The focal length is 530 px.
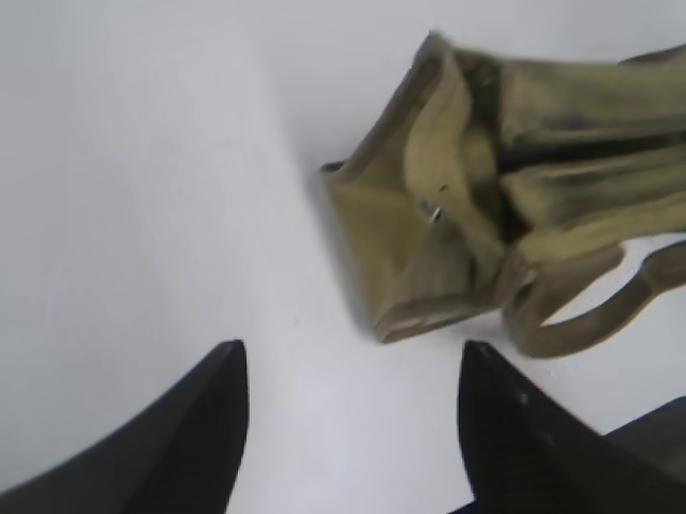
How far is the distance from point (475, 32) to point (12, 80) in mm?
398

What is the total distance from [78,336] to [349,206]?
20.6 cm

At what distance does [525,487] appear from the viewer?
8.2 cm

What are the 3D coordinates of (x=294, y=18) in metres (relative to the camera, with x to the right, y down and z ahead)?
(-0.043, -0.193, 0.462)

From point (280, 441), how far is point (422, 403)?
0.11m

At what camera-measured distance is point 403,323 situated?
0.35 m

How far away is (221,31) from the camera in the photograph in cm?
44.4

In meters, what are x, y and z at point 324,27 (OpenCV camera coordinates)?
(-0.017, -0.187, 0.467)

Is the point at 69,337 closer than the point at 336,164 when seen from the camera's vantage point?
Yes

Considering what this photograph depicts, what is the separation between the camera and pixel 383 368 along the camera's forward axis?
400 millimetres

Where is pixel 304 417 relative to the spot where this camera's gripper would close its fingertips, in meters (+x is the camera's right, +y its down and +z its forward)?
(-0.030, 0.096, 0.258)

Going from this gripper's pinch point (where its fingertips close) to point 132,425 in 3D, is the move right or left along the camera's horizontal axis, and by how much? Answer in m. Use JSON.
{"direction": "left", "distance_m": 0.035}

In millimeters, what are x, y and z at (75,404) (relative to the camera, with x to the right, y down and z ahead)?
(-177, 109, 352)

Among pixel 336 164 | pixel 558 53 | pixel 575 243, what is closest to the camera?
pixel 575 243

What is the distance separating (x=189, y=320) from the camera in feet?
1.25

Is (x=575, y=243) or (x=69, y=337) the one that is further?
(x=69, y=337)

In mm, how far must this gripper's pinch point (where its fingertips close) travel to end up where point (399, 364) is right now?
292

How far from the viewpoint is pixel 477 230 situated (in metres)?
0.25

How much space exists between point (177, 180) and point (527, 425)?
0.36m

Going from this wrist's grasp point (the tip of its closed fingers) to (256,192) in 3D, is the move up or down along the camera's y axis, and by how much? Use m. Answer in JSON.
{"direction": "up", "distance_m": 0.069}

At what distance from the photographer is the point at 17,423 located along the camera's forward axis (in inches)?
13.49

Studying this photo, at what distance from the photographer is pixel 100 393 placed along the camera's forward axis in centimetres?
35.7

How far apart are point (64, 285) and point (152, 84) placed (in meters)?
0.17

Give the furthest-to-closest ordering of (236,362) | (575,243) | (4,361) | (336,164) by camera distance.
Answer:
(336,164), (4,361), (575,243), (236,362)

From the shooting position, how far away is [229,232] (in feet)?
1.32

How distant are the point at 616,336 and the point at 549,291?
225 millimetres

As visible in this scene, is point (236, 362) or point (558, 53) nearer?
point (236, 362)
